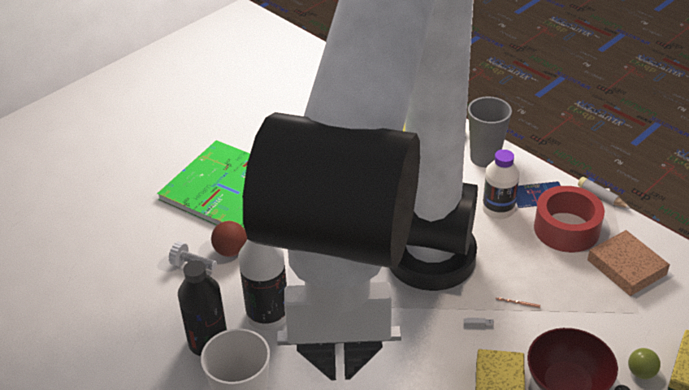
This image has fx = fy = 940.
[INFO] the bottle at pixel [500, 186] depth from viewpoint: 4.9 feet
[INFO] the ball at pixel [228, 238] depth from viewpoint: 4.8 feet
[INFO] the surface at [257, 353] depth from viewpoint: 4.1 feet
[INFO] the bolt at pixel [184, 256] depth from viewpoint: 4.8 feet
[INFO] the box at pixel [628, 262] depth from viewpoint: 4.7 feet
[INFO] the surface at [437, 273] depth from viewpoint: 4.6 feet
